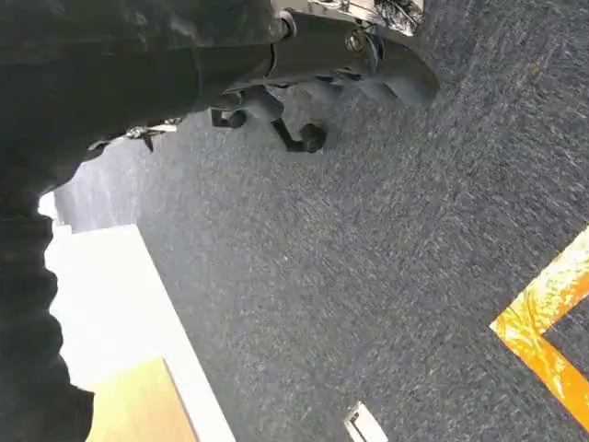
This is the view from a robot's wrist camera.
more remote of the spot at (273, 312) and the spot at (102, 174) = spot at (102, 174)
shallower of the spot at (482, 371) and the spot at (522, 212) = spot at (522, 212)
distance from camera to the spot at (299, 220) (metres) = 0.97
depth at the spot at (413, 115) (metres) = 0.64
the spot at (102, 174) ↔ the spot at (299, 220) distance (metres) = 1.93
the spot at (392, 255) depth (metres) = 0.75
